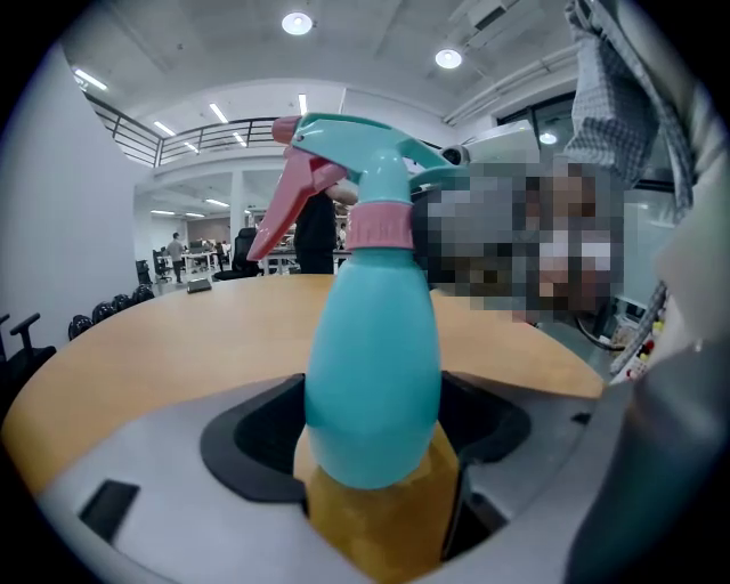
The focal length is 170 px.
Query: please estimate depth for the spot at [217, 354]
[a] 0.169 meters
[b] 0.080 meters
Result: a
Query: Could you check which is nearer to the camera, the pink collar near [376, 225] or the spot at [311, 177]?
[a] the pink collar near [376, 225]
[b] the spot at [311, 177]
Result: a
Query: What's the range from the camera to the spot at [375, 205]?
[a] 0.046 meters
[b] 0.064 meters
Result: b
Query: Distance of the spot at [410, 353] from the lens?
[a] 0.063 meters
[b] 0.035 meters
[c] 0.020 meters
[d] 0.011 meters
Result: a
